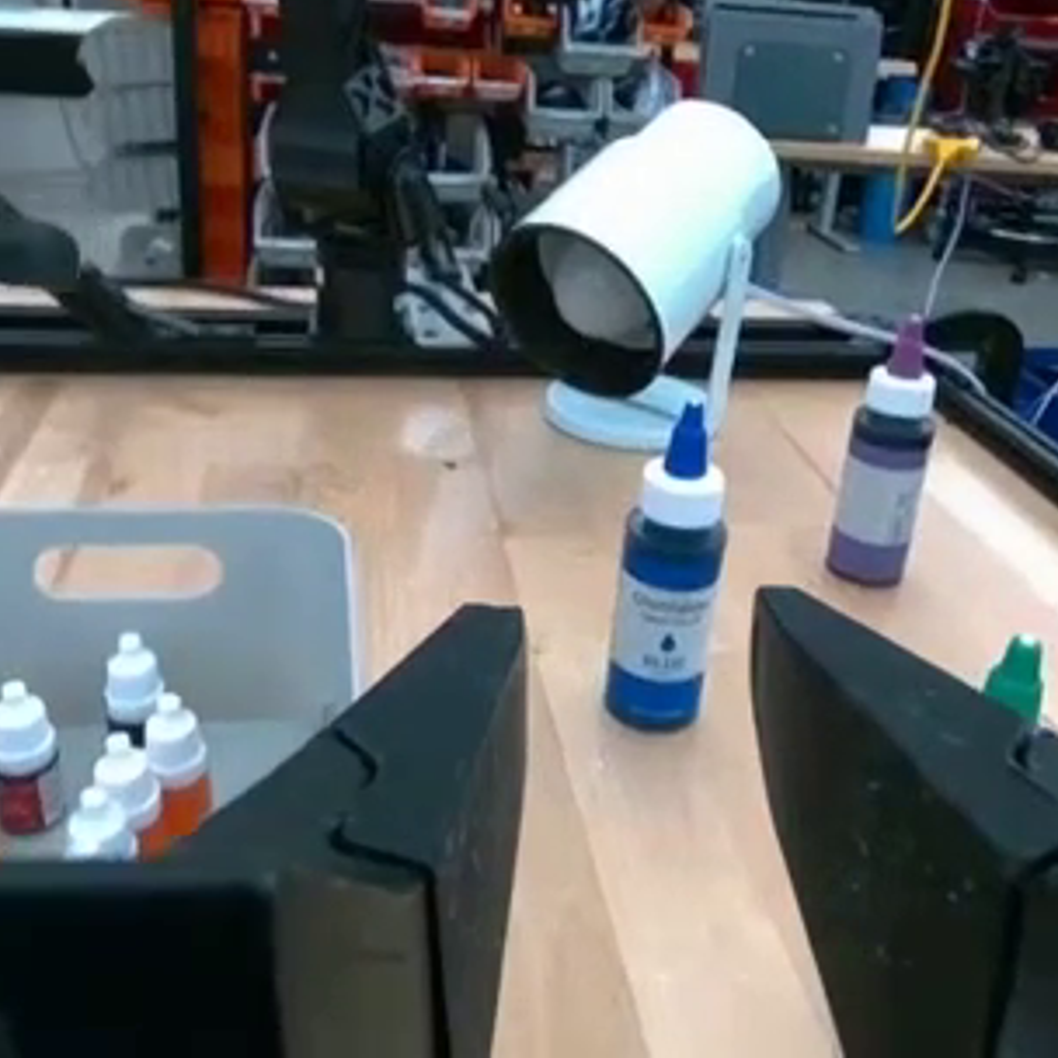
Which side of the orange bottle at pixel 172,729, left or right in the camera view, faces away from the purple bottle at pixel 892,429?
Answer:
left
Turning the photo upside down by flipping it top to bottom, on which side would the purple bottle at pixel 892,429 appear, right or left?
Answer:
right
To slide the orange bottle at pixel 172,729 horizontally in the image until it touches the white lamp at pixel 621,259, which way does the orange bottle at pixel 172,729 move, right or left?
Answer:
right
